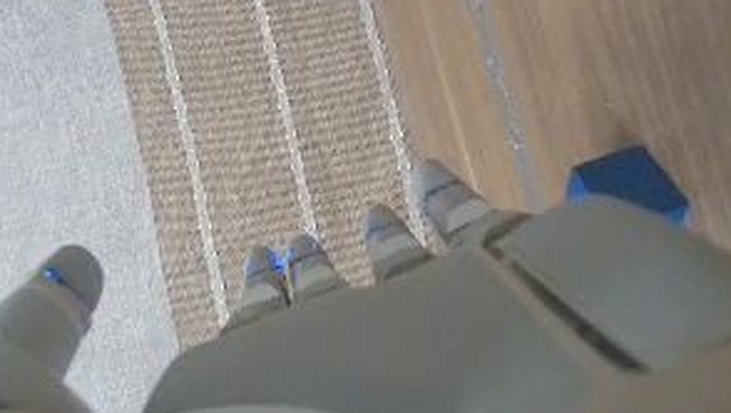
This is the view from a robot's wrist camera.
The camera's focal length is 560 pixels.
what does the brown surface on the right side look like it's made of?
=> wood, or something wood-look
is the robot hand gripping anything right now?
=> doesn't look like it's holding anything
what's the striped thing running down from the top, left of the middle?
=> a woven tan mat or rug
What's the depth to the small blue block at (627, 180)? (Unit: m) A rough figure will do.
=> 0.20 m
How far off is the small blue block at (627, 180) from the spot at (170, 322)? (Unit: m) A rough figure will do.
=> 0.48 m
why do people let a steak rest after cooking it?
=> resting helps the meat hold on to its juices when you cut it.
